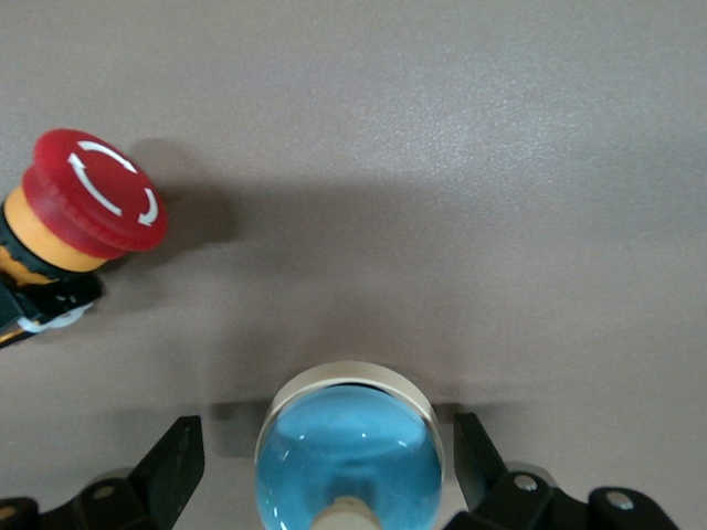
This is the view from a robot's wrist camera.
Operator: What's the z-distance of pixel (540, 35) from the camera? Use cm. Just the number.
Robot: 12.5
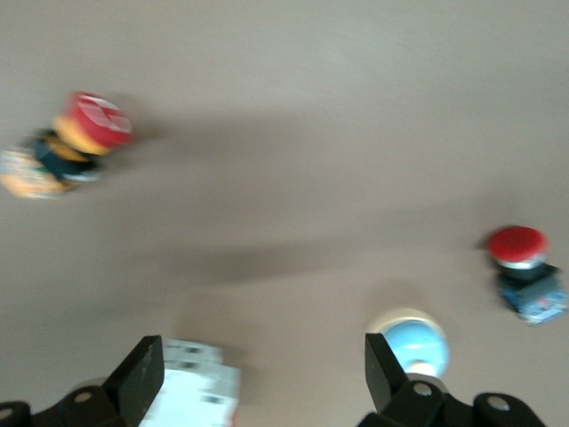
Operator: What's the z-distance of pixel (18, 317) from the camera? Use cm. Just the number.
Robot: 28.4
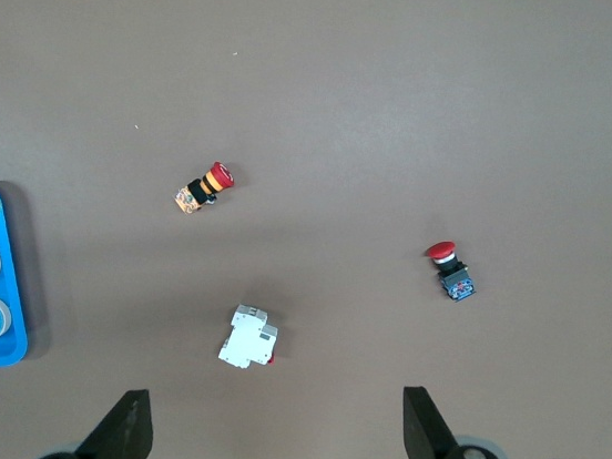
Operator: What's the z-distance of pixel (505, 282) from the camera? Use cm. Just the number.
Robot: 60.7
